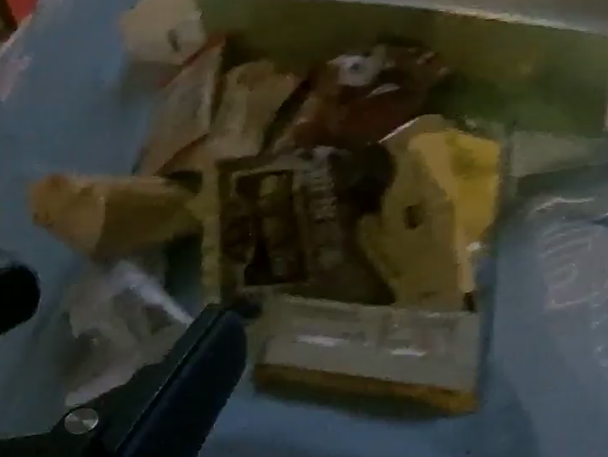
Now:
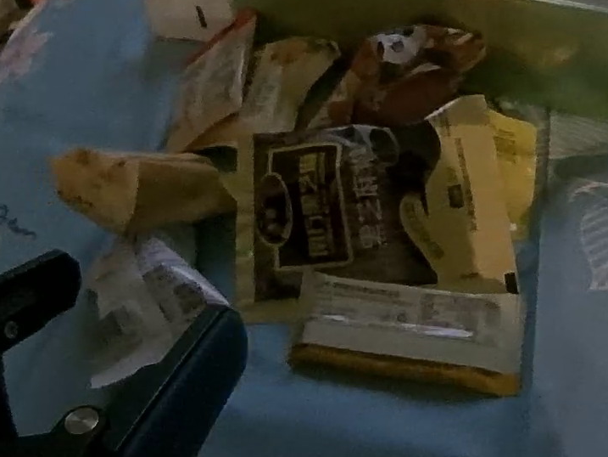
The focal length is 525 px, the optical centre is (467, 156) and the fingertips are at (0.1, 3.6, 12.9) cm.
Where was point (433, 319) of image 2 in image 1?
[392, 338]
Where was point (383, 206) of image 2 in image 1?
[341, 228]
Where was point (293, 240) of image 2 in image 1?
[256, 262]
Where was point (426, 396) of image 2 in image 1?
[385, 413]
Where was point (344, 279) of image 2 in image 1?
[304, 300]
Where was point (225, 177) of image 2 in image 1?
[191, 200]
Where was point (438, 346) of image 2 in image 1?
[397, 364]
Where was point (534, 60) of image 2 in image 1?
[497, 77]
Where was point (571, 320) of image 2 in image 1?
[529, 337]
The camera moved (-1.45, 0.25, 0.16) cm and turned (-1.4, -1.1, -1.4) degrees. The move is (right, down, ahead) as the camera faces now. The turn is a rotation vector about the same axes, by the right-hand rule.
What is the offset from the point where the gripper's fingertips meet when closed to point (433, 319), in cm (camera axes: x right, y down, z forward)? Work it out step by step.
Same point in image 1: (392, 338)
Lens distortion: too large to triangulate
Depth by eye ≈ 19.7 cm
Right of the camera ≈ -1.3 cm
Down from the camera ≈ 6.3 cm
Offset = (right, down, depth) - fingertips = (-1.3, 6.3, 19.7) - (0.1, 3.6, 12.9) = (-1.4, 2.7, 6.8) cm
Is that point where the fingertips would close? no
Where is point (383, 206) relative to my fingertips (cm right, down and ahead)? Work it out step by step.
Same point in image 1: (341, 228)
Lens distortion: small
With the camera's turn undone = (341, 228) rotated by (1.4, 1.1, 1.4) degrees = (350, 212)
Parallax in x = 350 - 383 = -33 px
Pixels from centre = 350 - 467 = -117 px
Depth = (focal length * move right - pixels from centre * move ahead) / parallax = (525 * (-1.45) - (-117) * 0.16) / (-33) = (-761.25 - (-18.72)) / (-33) = -742.53 / (-33) = 22.5 cm
Right of the camera = (x - centre x) * depth / focal length = (383 - 467) * 22.5 / 525 = -3.6 cm
Down from the camera = (y - centre y) * depth / focal length = (206 - 156) * 22.5 / 525 = 2.1 cm
Offset = (right, down, depth) - fingertips = (-3.6, 2.1, 22.5) - (0.1, 3.6, 12.9) = (-3.7, -1.5, 9.6) cm
Is that point where the fingertips would close? no
